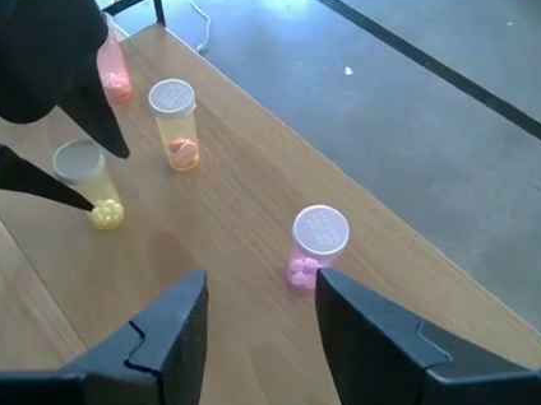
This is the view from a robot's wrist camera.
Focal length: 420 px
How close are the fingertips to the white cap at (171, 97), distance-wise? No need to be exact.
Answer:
164 millimeters
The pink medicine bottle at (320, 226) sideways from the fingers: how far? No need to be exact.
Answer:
32 millimeters to the right
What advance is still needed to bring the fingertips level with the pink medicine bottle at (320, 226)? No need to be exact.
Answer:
88 millimeters
